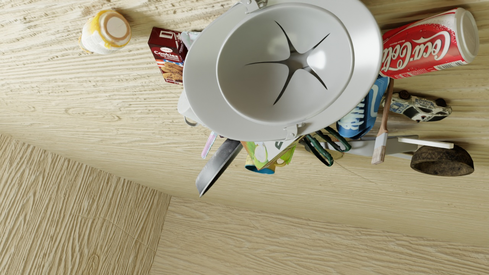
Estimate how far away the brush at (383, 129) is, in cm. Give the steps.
Edges: (391, 78), (377, 164)
Physical size across the line of sight ≈ 13.7 cm
Size in the image = √((391 − 377)² + (164 − 78)²) = 87 px
Focal length ≈ 350 px
Depth = focal length × physical size / size in the image = 350 × 13.7 / 87 = 55.1 cm
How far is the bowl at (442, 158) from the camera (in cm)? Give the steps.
Edges: (411, 160), (472, 160)
Physical size across the line of sight ≈ 13.6 cm
Size in the image = 472 − 411 = 61 px
Depth = focal length × physical size / size in the image = 350 × 13.6 / 61 = 78.0 cm
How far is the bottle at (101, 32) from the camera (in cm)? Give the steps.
Edges: (78, 38), (130, 37)
Physical size across the line of sight ≈ 8.6 cm
Size in the image = √((130 − 78)² + (38 − 37)²) = 52 px
Depth = focal length × physical size / size in the image = 350 × 8.6 / 52 = 57.9 cm
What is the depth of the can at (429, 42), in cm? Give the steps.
Edges: (382, 54), (478, 32)
Physical size across the line of sight ≈ 12.0 cm
Size in the image = √((478 − 382)² + (54 − 32)²) = 98 px
Depth = focal length × physical size / size in the image = 350 × 12.0 / 98 = 42.9 cm
